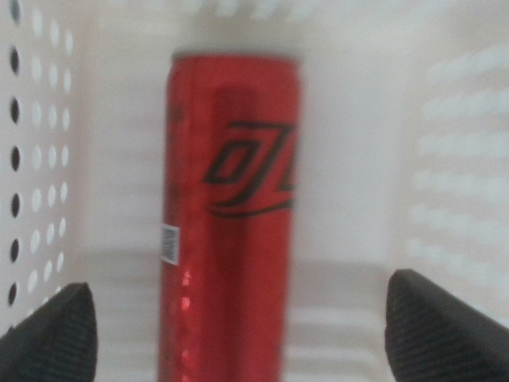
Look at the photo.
gripper advance to level with the red can at (229, 212) ... 0.062 meters.
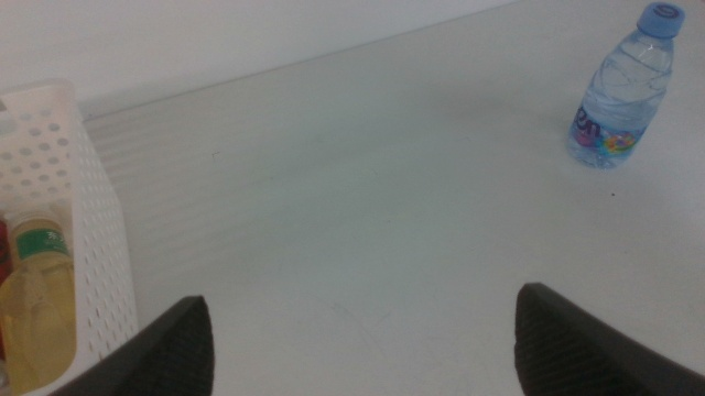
gripper advance to level with the yellow tea bottle at (33, 308) ... 0.200 meters.
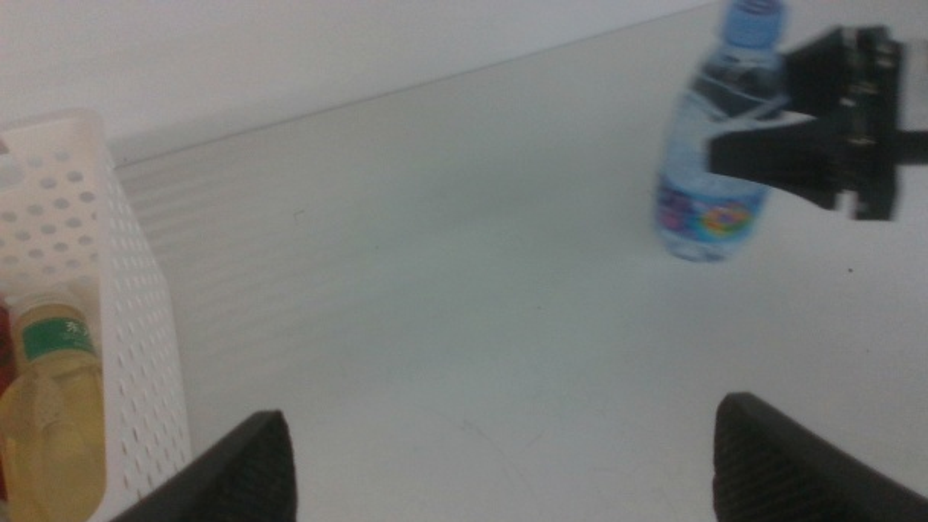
gripper advance to level with the tea bottle at (55, 420) ... 0.200 meters.
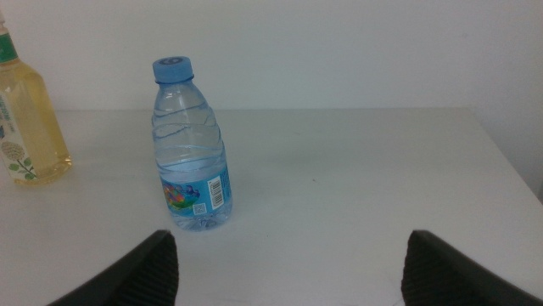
gripper advance to level with the tea bottle at (25, 128) ... 0.329 meters.
